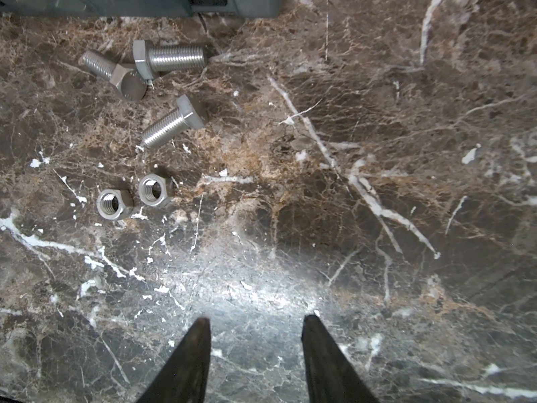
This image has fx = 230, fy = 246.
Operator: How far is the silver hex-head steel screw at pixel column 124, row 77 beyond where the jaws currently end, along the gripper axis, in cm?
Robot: around 12.1cm
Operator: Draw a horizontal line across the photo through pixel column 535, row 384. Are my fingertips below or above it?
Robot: above
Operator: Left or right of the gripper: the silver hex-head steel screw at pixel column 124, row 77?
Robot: left
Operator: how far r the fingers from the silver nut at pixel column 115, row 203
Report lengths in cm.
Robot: around 16.5cm
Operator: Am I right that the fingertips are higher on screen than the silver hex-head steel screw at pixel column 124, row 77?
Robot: no
